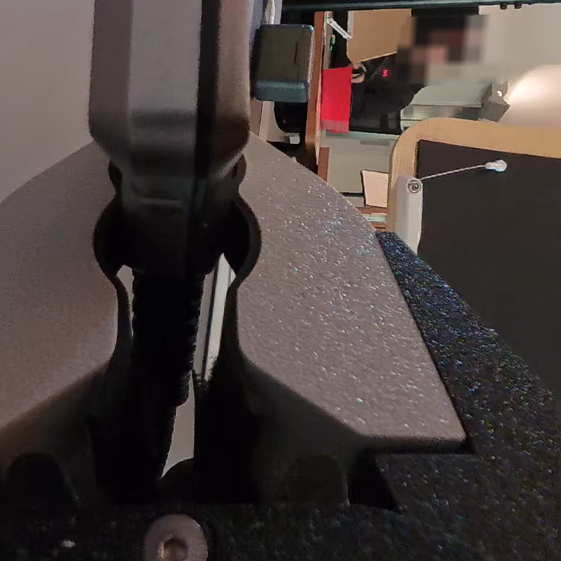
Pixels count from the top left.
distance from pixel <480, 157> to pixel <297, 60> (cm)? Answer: About 19.6 centimeters
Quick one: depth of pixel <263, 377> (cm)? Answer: About 7.5 centimeters
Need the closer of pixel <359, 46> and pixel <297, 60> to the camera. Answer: Pixel <297, 60>
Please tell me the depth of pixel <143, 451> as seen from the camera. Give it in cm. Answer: About 10.4 centimeters
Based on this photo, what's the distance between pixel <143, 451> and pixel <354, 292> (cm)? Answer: About 4.9 centimeters
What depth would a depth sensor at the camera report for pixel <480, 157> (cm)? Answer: About 53.0 centimeters
